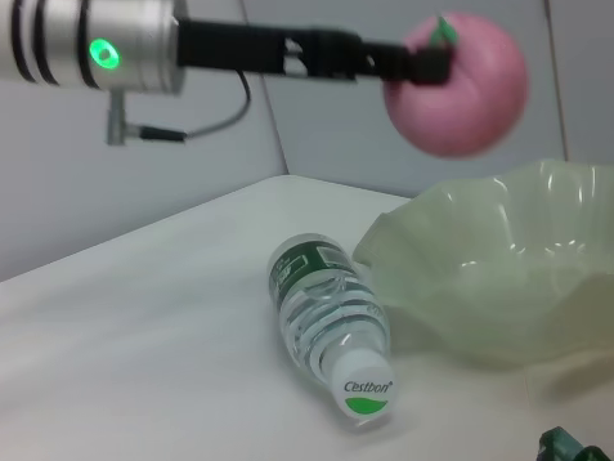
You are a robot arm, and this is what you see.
The point at (523, 10) or the point at (406, 65): which one is farther away from the camera?
=> The point at (523, 10)
In the actual world, the point at (21, 412) is how far from the point at (406, 65)?
=> 13.0 in
How far back from the lens is the point at (21, 412)?
=> 20.0 in
For this image, is the camera closer to the point at (10, 35) or not, when compared with the point at (102, 205)?
=> Yes
